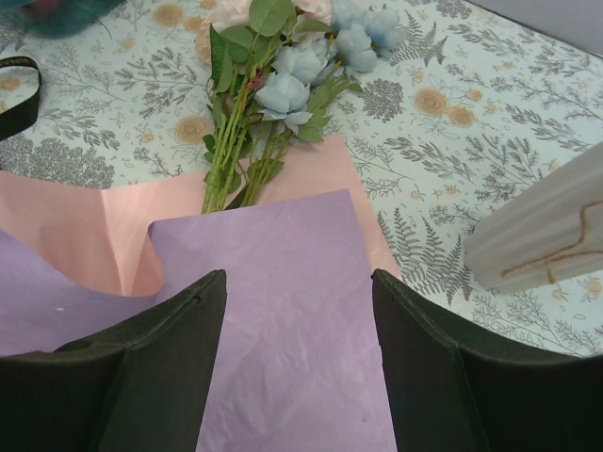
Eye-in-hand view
<question>would 70 millimetres of forward travel leave the gripper short of the pink paper at (89, 231)
Reply YES or NO.</question>
<answer>YES</answer>
<question>am i left of the pink paper at (89, 231)
Reply YES or NO.</question>
<answer>NO</answer>
<question>From the tips of the fingers, how far is it to the black ribbon? No need to be exact. Spell it out.</question>
<answer>Four hundred forty-six millimetres</answer>
<question>Estimate the left/right move needed to align the gripper with the bouquet. No need to be exact. Spell it out.</question>
<answer>Nineteen millimetres to the left</answer>
<question>tcp to the purple paper at (298, 386) along the approach axis, how far
No need to be exact. Spell it out.</question>
<answer>Twenty-eight millimetres</answer>
<question>What side-to-side motion aligns the claw with the purple paper at (298, 386)? No need to be exact. Spell it out.</question>
<answer>Two millimetres to the left</answer>
